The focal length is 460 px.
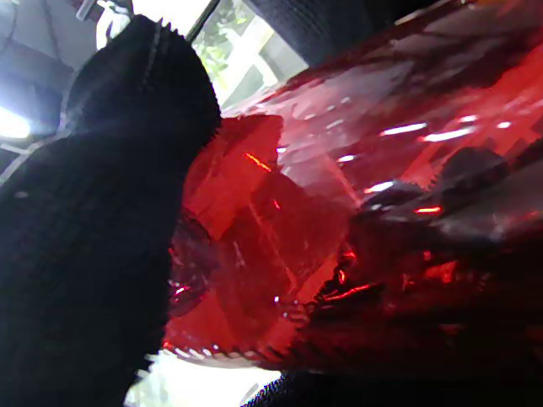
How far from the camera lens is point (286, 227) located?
9.4 cm

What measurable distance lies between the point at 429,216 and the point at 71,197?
0.172 ft

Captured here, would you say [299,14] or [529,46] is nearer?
[529,46]

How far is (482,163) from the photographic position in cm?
6.8

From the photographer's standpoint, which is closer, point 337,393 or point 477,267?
point 477,267

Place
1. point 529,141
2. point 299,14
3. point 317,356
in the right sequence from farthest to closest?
point 299,14
point 317,356
point 529,141

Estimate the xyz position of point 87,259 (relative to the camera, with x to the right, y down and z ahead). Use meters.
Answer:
(-0.024, 0.007, 0.066)

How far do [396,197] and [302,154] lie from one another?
2.3cm

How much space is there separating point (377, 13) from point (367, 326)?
0.417ft

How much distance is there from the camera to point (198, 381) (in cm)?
86.8

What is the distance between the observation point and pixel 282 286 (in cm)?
9.4

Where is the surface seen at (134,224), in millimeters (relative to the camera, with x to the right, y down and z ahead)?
(-19, 3, 70)

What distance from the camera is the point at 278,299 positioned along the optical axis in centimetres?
9.5

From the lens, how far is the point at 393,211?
0.253ft

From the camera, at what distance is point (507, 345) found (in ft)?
0.227

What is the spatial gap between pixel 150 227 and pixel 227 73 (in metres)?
0.984

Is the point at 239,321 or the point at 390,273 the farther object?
the point at 239,321

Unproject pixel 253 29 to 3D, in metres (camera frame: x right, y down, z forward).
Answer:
(-0.033, -0.360, 0.969)

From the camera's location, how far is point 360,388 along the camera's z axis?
3.79 inches

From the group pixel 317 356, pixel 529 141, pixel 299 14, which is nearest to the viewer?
pixel 529 141

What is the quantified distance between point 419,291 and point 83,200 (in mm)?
52

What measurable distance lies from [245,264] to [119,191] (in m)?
0.039

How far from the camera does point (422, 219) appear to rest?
7.3 centimetres
